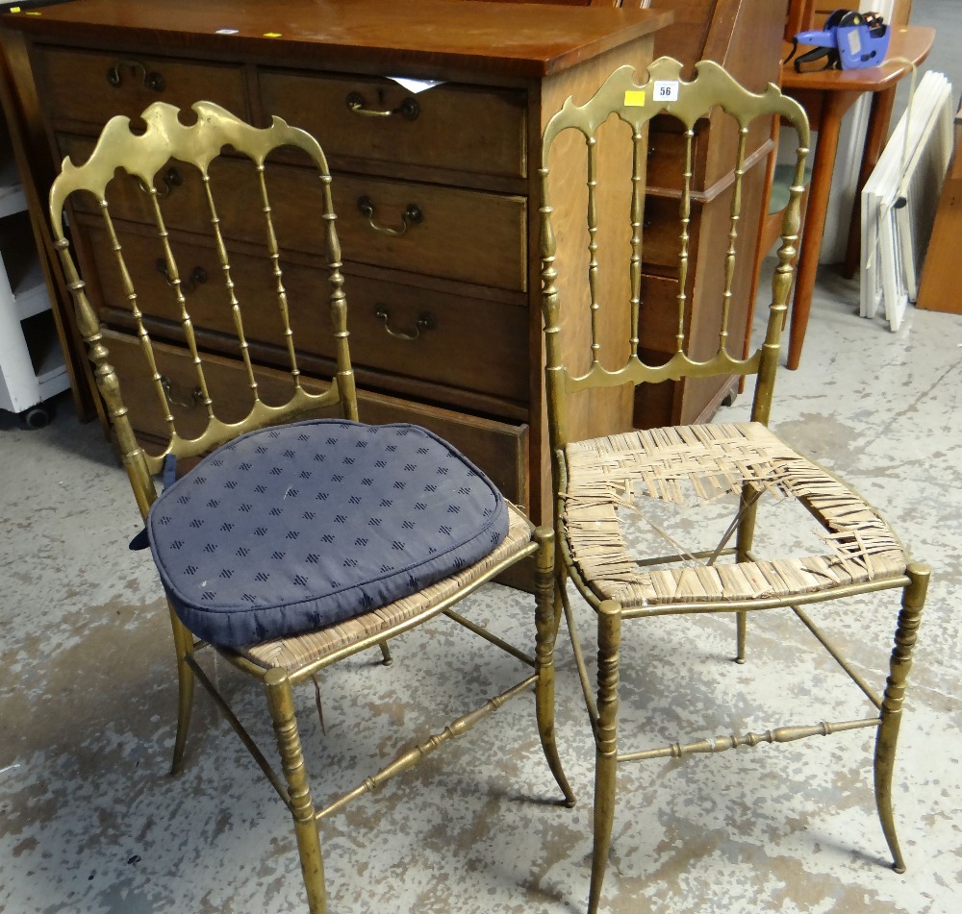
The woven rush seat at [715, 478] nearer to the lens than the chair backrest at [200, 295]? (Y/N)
Y.
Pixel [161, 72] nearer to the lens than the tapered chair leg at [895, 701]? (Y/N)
N.
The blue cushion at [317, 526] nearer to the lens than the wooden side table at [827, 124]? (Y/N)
Y.
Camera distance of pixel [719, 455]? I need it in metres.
1.707 m.
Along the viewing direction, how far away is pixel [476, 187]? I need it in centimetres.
181.4 cm.
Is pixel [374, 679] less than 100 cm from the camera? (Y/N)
N.
